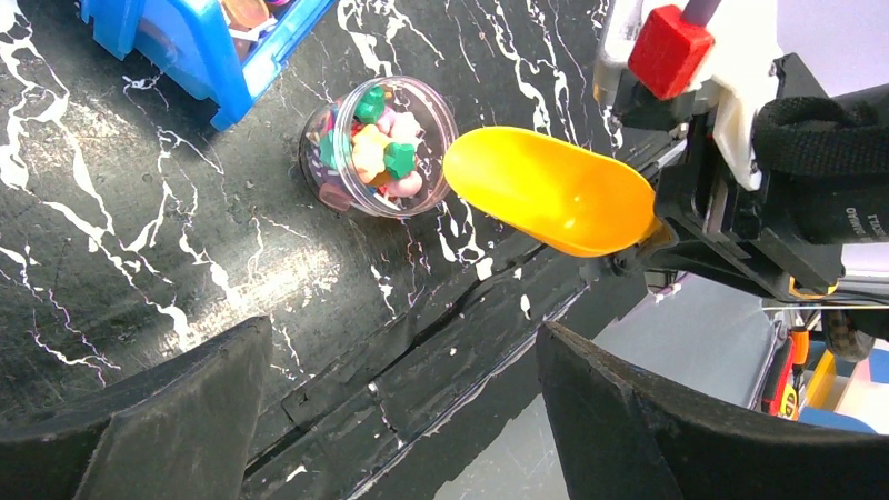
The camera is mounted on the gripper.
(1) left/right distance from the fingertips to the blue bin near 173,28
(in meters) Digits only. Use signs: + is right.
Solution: -0.097
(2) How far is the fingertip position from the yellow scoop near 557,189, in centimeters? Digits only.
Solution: 18.4
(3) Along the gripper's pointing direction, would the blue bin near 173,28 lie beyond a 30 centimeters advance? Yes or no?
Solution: no
